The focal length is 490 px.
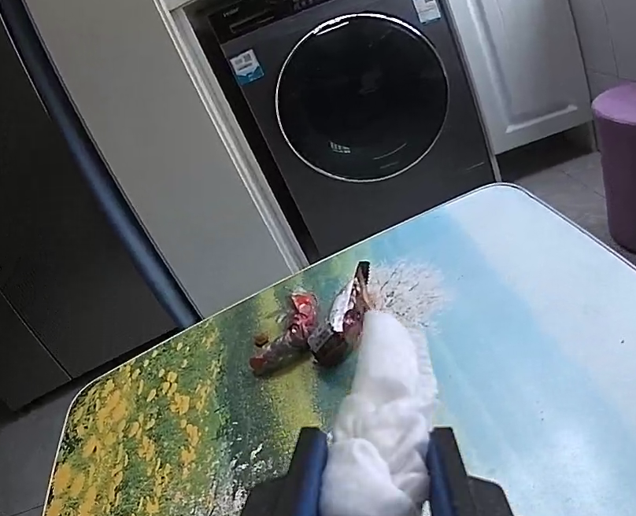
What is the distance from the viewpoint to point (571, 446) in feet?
0.758

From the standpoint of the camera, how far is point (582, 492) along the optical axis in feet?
0.673

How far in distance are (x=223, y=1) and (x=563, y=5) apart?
1002 millimetres

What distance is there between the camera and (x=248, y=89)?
124.0 cm

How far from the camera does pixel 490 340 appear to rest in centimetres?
33.0

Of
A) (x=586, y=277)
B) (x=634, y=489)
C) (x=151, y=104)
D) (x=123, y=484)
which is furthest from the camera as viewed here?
(x=151, y=104)

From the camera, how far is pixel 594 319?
299 mm

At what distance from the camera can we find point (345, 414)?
0.118 metres

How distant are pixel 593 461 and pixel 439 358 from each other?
0.465ft

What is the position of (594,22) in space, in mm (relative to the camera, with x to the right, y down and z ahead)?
(783, -732, 1141)

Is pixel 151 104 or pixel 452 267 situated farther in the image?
pixel 151 104

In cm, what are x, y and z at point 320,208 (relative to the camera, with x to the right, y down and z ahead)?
(0.7, -14.6, 141.1)

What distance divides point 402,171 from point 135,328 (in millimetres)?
955

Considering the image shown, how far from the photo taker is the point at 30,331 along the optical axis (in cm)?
144.6

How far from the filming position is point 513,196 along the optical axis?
1.575ft

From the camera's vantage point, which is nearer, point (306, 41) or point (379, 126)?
point (306, 41)

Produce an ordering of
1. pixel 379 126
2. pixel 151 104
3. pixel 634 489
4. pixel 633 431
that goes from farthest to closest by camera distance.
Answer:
pixel 379 126, pixel 151 104, pixel 633 431, pixel 634 489

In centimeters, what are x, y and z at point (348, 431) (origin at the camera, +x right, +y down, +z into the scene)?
(0.7, 4.3, 11.3)

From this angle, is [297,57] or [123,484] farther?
[297,57]

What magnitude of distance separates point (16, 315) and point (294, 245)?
98.7 cm

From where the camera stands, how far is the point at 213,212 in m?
1.309

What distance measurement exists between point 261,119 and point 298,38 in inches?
9.54

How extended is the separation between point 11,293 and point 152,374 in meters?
1.218
